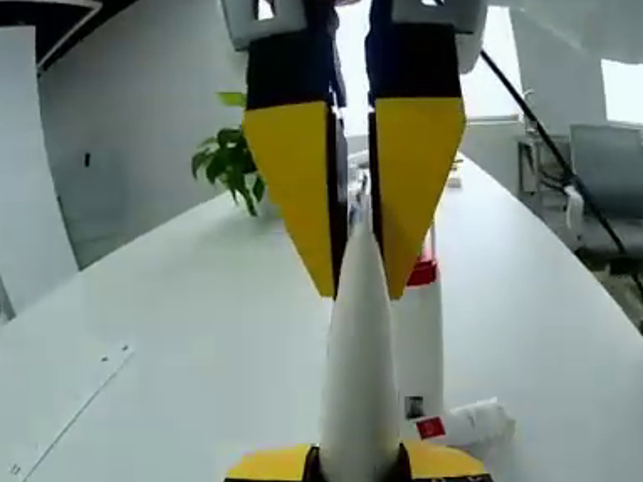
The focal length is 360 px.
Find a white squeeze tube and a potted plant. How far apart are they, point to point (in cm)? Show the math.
White squeeze tube: at (358, 429), depth ≈ 8.3 cm
Potted plant: at (224, 157), depth ≈ 82.9 cm
Offset in the image plane ≈ 48.9 cm
Depth offset = 82.9 - 8.3 = 74.6 cm
Total distance = √(offset in the image plane² + depth offset²) = √(48.9² + 74.6²) = 89.2 cm
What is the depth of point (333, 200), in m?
0.081
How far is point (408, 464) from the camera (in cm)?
8.8
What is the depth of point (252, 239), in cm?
74.5
